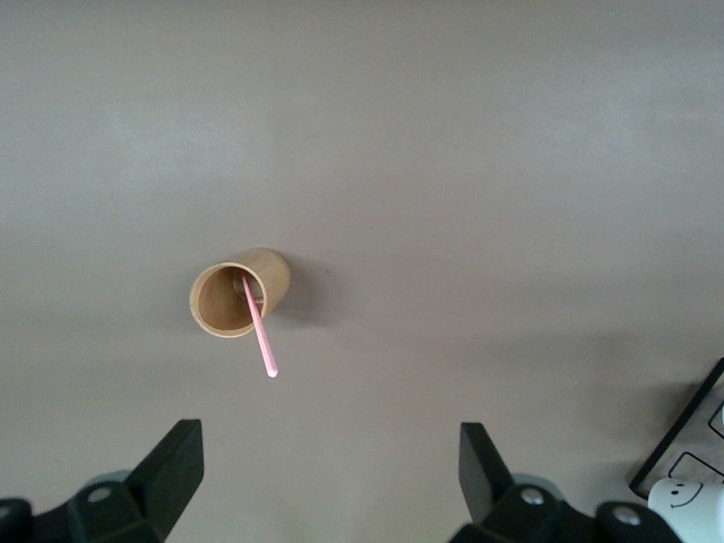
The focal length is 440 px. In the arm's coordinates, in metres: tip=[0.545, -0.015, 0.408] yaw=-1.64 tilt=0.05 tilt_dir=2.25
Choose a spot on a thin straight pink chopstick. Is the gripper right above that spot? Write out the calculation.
Thin straight pink chopstick: at (269, 362)
Spot straight below the gripper: (365, 272)
Offset right in the picture ≈ -0.087 m
Offset up in the picture ≈ -0.061 m
Picture right, in the arm's axes = (cos(yaw), sin(yaw)) = (cos(-1.64), sin(-1.64)) = (-0.069, -0.998)
Picture up, in the arm's axes = (-sin(yaw), cos(yaw)) = (0.998, -0.069)
Move = offset right · picture right + offset up · picture up = -0.087 · (-0.069, -0.998) + (-0.061) · (0.998, -0.069) = (-0.055, 0.091) m
Target = tip + move = (0.545, -0.015) + (-0.055, 0.091) = (0.490, 0.076) m
Distance to move = √((-0.055)² + 0.091²) = 0.106 m
Lined up (within 0.02 m)? 0.106 ≥ 0.02, so no
